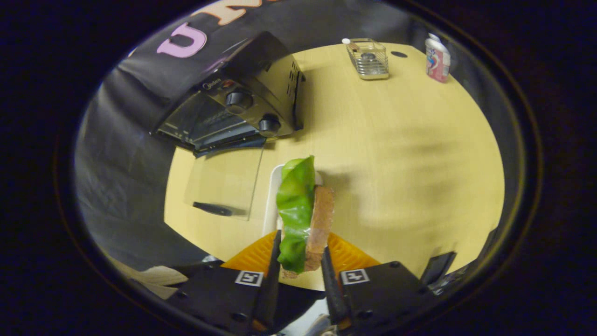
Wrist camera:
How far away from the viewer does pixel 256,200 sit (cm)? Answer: 29.7
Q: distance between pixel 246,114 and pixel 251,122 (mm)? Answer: 24
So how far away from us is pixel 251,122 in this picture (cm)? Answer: 23.2
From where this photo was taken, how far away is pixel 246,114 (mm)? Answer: 210
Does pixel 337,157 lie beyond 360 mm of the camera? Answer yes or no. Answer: no
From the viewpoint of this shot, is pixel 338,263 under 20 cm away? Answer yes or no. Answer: yes
